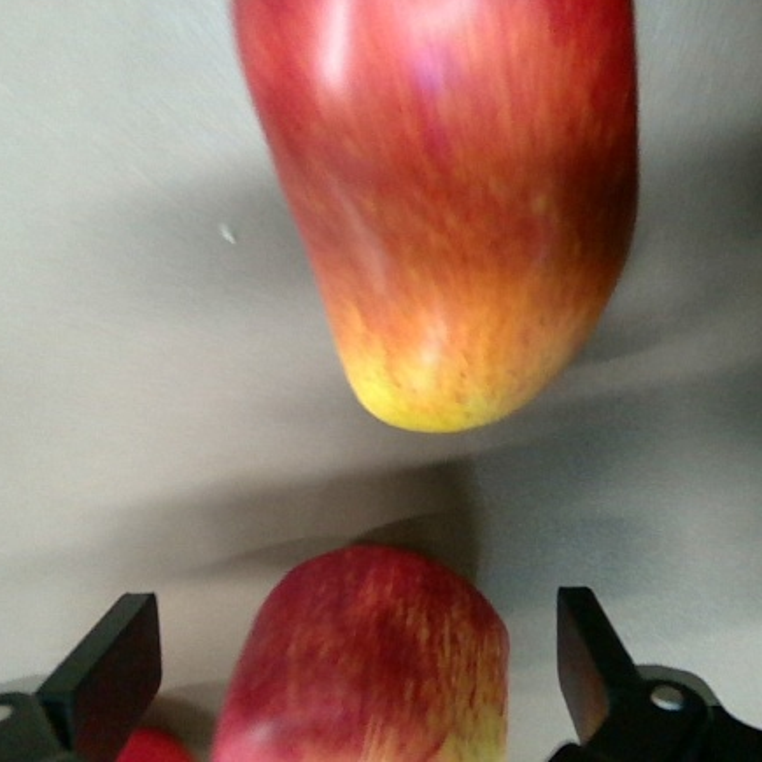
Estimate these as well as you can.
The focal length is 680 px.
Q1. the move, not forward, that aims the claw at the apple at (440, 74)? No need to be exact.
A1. right 2 cm, up 11 cm

